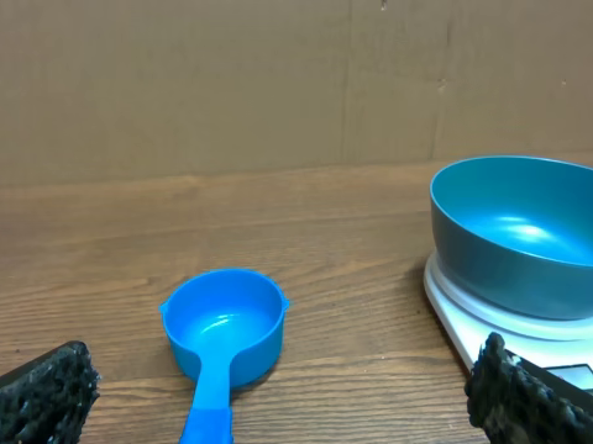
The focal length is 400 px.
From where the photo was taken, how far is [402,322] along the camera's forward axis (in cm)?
33.8

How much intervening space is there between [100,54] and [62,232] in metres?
0.239

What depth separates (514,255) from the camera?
25.2 cm

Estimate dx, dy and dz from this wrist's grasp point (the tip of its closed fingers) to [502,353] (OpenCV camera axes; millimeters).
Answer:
(48, -5, -6)

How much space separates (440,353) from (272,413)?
13.6 centimetres

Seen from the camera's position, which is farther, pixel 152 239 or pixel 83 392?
pixel 152 239

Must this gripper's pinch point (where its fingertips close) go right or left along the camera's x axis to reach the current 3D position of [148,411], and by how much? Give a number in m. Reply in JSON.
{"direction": "left", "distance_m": 0.098}

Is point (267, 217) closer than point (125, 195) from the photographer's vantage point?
Yes

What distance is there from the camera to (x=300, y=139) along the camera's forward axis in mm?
611

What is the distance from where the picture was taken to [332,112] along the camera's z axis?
0.597 meters

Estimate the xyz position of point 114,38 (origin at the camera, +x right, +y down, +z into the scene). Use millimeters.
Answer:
(-237, -238, 514)

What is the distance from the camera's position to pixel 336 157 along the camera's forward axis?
63.1cm

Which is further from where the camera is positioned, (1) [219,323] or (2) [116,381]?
(1) [219,323]

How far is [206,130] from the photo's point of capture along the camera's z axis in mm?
586

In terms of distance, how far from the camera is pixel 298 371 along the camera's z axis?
295mm

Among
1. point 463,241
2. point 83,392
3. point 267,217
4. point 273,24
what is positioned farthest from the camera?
point 273,24

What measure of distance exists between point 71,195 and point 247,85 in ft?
0.964

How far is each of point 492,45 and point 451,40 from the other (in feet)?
0.208

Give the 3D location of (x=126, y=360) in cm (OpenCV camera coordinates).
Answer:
(-13.1, 10.7, 30.6)

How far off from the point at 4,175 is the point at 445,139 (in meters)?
0.672

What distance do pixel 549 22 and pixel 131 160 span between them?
63.7 centimetres

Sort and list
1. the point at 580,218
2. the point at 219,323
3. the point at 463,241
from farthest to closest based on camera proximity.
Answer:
the point at 580,218
the point at 219,323
the point at 463,241

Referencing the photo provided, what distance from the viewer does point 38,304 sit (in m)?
0.361

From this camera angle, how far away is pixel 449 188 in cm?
35.7

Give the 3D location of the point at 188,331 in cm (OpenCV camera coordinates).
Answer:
(-8.3, 8.4, 30.5)

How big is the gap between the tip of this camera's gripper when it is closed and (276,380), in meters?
0.210

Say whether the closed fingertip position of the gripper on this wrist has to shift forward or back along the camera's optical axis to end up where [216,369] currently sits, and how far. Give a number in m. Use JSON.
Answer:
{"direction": "forward", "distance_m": 0.145}
